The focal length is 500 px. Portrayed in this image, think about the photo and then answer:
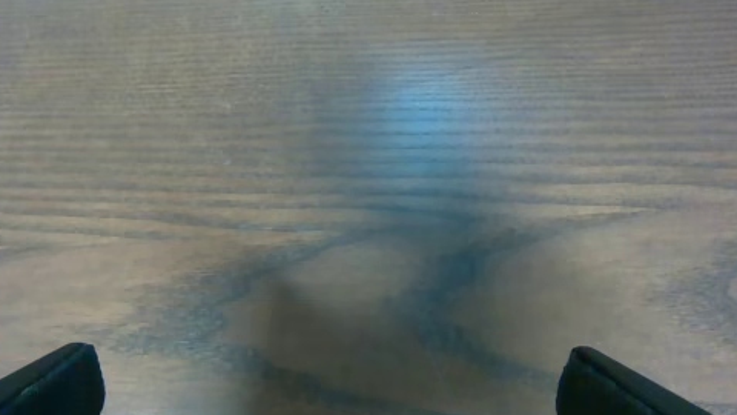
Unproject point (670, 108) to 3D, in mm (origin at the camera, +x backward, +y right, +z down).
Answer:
(-239, 138, -46)

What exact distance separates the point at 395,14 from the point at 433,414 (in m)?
0.190

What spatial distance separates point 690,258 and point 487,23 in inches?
5.54

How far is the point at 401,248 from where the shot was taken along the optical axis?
20.9 cm

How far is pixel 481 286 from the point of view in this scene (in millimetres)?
204

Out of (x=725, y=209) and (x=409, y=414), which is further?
(x=725, y=209)

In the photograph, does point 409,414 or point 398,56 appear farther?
point 398,56

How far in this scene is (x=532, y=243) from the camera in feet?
0.694

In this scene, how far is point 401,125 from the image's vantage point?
9.14 inches

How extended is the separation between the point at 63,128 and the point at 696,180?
0.289 metres

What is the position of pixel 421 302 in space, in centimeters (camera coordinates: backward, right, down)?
(-20.1, 2.0, 3.7)

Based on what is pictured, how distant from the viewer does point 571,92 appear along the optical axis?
0.241 m

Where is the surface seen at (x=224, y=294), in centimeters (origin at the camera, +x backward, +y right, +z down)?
(-19.9, -5.9, 3.5)

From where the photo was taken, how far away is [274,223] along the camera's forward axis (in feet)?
0.694

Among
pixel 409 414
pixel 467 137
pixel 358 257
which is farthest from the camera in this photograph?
pixel 467 137

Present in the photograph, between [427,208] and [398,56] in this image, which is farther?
[398,56]

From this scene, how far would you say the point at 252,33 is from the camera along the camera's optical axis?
0.252 m

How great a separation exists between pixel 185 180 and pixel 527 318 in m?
0.155

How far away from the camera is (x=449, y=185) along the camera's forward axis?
0.725ft

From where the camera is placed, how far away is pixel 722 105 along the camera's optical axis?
240 mm

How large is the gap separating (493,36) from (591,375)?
0.203 metres

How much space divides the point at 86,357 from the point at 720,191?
0.244m

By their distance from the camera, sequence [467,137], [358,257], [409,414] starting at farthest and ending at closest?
[467,137], [358,257], [409,414]
